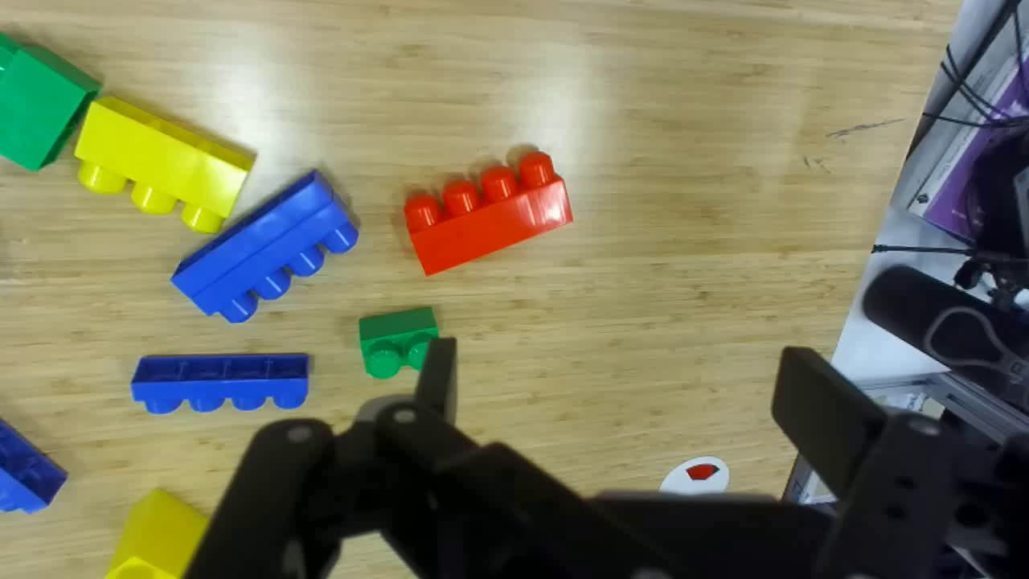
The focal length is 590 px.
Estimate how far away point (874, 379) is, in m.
0.814
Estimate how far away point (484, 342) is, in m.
0.553
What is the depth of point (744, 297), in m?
0.616
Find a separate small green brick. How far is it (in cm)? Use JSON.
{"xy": [395, 326], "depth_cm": 47.9}
